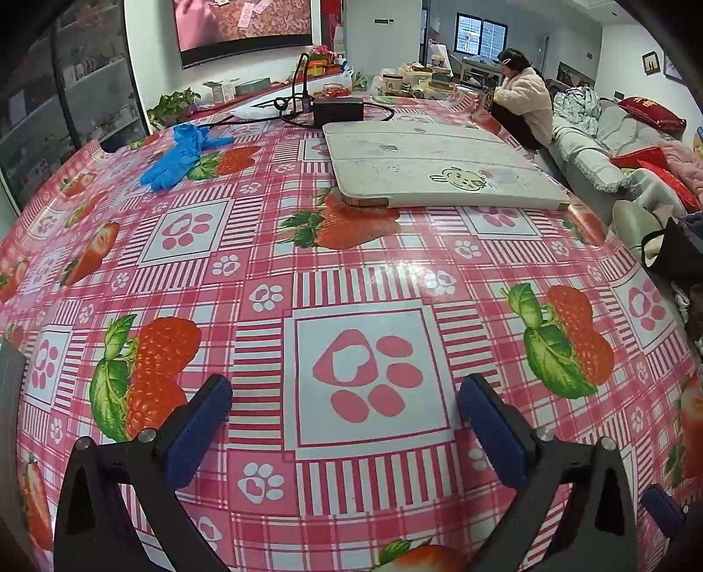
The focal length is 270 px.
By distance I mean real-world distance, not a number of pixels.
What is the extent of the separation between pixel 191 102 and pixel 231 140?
1832 millimetres

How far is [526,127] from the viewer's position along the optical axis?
3.707ft

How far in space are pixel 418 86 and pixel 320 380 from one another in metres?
1.346

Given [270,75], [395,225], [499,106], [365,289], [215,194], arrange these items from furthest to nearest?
[270,75]
[499,106]
[215,194]
[395,225]
[365,289]

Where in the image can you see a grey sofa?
(584, 149)

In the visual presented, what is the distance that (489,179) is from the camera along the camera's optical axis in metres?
0.201

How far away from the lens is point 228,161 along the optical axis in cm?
24.9

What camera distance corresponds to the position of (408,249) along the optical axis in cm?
16.1

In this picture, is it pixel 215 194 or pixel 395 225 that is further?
pixel 215 194

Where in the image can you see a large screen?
[244, 26]

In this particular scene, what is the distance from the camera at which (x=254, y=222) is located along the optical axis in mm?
179

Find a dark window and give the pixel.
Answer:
(481, 37)

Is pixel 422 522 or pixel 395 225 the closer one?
pixel 422 522

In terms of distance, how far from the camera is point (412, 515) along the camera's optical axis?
3.10 inches

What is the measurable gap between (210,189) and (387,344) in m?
0.210

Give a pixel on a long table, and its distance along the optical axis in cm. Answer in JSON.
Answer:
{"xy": [263, 246], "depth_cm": 16.4}

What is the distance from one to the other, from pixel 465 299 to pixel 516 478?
0.100 meters

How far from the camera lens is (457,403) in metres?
0.106

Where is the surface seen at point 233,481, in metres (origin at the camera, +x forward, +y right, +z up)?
(0.086, -0.046, -0.074)

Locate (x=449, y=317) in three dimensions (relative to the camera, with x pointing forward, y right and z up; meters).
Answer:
(0.132, 0.053, -0.009)

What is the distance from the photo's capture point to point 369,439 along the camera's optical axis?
0.099 meters
